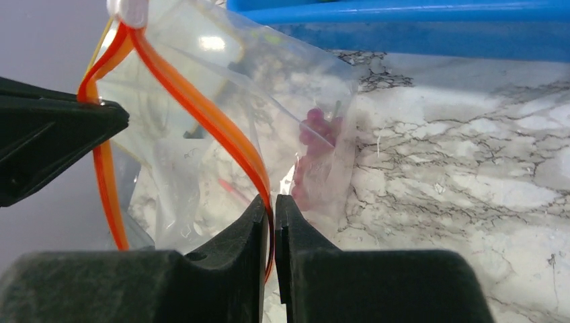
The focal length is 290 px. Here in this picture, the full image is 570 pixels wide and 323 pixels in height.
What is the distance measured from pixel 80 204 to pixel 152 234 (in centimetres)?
20.3

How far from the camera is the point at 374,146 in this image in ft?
1.112

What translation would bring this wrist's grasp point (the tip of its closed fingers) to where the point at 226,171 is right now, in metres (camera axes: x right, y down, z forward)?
(-0.095, -0.004, 0.341)

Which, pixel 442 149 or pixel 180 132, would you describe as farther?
pixel 180 132

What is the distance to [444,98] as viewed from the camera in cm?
30.0

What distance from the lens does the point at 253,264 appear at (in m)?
0.091

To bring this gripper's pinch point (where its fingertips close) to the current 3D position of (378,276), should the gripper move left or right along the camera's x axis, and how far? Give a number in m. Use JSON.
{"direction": "right", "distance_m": 0.017}

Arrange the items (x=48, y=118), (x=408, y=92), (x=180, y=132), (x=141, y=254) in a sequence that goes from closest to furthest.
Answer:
(x=141, y=254), (x=48, y=118), (x=408, y=92), (x=180, y=132)

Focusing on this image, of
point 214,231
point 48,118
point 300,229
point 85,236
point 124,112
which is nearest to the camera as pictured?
point 300,229

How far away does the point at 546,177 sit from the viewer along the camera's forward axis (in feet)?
0.790

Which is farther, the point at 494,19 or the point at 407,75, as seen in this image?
the point at 407,75

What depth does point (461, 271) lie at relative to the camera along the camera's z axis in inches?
1.27

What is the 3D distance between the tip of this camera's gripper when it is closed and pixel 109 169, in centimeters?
12.1

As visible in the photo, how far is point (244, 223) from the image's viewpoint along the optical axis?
0.334ft

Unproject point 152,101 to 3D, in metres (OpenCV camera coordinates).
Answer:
(-0.240, -0.111, 0.519)

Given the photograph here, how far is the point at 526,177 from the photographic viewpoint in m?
0.249

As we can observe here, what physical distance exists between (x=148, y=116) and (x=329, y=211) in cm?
37.7

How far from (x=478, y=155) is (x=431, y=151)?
4.2 centimetres

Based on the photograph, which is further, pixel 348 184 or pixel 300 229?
pixel 348 184

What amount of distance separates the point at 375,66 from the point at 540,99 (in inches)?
6.53

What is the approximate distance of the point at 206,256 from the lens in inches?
2.82

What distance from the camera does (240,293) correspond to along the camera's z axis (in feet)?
0.219

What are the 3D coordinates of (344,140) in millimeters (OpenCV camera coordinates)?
(70, -28, 356)

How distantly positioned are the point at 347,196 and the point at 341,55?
0.188 meters

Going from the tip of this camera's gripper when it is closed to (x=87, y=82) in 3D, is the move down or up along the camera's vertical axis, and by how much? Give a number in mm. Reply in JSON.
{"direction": "up", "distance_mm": 65}

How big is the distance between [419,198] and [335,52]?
22.1cm

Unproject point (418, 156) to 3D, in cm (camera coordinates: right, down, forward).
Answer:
(13.9, -0.7, 30.6)
